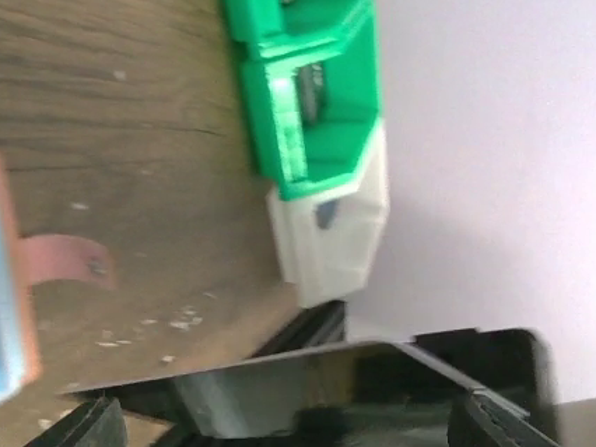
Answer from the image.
the spot at (288, 226) vs the spot at (514, 108) farther: The spot at (514, 108).
the spot at (207, 104) z distance from camera: 15.5 inches.
range the spot at (304, 125) to the spot at (288, 226): 4.6 inches.
distant one of the spot at (167, 45), the spot at (488, 60): The spot at (488, 60).
the spot at (572, 354) distance to camera: 28.0 inches.
d(the spot at (167, 45), the spot at (488, 60)): 19.0 inches.
distance between the spot at (514, 108) and the spot at (207, 104): 17.8 inches.
